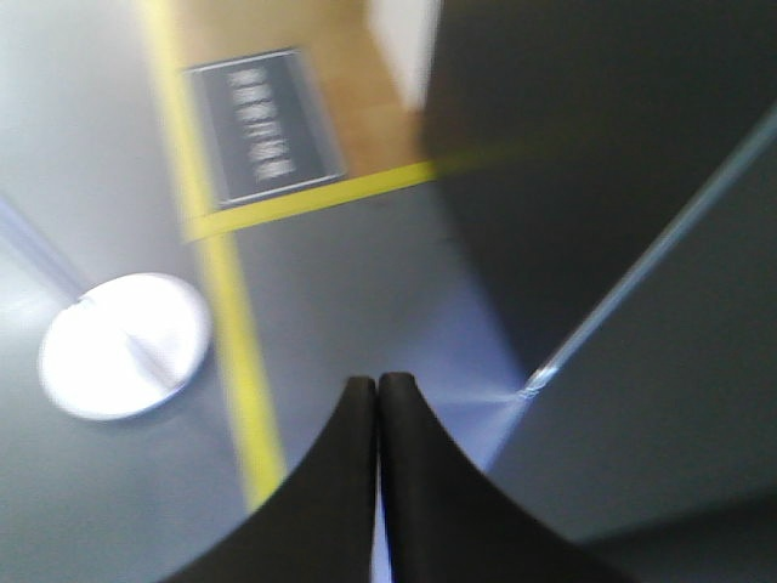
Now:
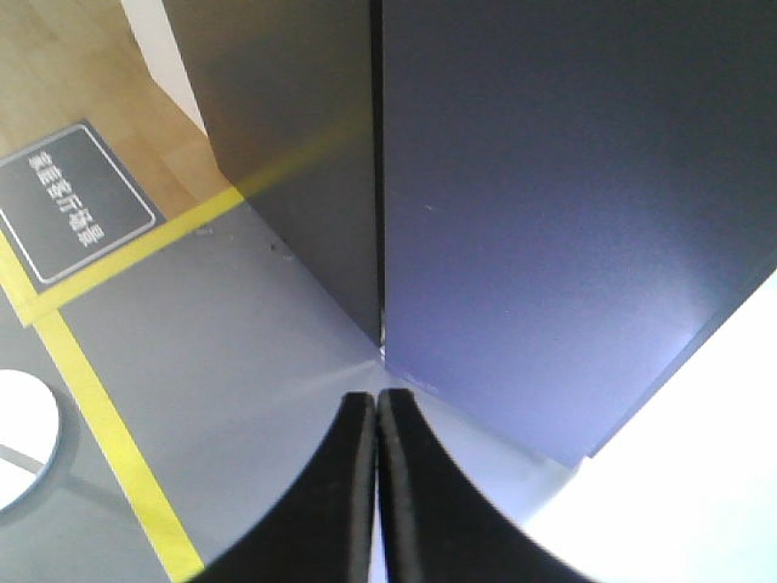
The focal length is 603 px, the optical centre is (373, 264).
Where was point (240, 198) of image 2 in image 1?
[432, 175]
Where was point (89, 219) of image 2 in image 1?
[281, 151]
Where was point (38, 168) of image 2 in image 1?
[242, 83]
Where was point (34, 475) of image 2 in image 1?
[167, 391]
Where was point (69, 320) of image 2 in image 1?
[237, 247]
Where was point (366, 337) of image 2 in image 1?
[518, 366]
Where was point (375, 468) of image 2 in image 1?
on the gripper
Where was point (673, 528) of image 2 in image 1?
out of view
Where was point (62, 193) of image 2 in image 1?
[258, 117]
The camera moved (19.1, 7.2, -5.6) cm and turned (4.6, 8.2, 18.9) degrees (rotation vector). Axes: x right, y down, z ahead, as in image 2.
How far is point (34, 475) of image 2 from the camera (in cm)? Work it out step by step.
Same point in image 1: (167, 391)
Lens distortion: small
Without the rotation = (167, 391) rotated by (-4.6, -8.2, -18.9) degrees = (126, 531)
Shift in x = 126 − 34 = 92 px
Pixels from centre = 126 − 373 = -247 px
Depth = (focal length × move right − pixels from centre × move ahead) / shift = (603 × 19.1 − (-247) × (-5.6)) / 92 = (11517.3 − 1383.2) / 92 = 10134.1 / 92 = 110.2 cm
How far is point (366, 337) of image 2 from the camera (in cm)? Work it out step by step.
Same point in image 1: (518, 366)
Lens distortion: small
Without the rotation = (518, 366) rotated by (-4.6, -8.2, -18.9) degrees = (464, 374)
Shift in x = 464 − 366 = 98 px
Pixels from centre = 464 − 373 = 91 px
Depth = (focal length × move right − pixels from centre × move ahead) / shift = (603 × 19.1 − 91 × (-5.6)) / 98 = (11517.3 − (-509.6)) / 98 = 12026.9 / 98 = 122.7 cm
